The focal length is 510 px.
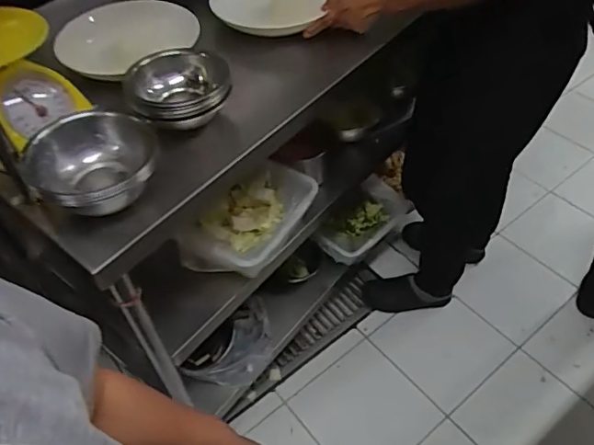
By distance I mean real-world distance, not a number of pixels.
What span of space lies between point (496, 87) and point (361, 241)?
21.71 inches

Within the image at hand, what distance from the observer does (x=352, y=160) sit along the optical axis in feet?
4.771

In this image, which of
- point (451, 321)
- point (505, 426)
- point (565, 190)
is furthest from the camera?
point (565, 190)

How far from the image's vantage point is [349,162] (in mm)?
1458

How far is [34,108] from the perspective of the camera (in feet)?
2.637

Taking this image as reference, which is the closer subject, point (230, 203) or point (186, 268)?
point (186, 268)

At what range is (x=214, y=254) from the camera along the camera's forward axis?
3.330ft

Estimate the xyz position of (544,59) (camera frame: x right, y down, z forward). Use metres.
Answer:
(0.572, -0.377, 1.188)

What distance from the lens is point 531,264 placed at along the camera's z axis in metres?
1.693

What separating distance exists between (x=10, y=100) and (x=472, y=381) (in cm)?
129.4

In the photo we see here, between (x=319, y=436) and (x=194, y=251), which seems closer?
(x=194, y=251)

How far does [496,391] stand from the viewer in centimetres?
140.5

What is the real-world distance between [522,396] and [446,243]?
0.543 meters

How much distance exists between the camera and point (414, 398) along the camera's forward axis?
4.663 feet

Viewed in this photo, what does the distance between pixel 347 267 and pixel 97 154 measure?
0.935 metres

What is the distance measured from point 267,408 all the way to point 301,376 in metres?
0.141

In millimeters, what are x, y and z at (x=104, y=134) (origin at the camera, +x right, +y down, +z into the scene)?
(-283, -129, 755)

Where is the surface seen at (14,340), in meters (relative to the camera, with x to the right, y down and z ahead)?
(-0.130, 0.054, 0.237)

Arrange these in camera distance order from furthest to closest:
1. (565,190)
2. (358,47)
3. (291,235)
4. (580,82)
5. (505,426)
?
(580,82) → (565,190) → (505,426) → (291,235) → (358,47)

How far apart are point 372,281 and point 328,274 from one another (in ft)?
0.676

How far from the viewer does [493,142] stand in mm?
1450

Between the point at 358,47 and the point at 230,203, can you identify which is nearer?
the point at 358,47

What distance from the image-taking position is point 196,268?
40.66 inches
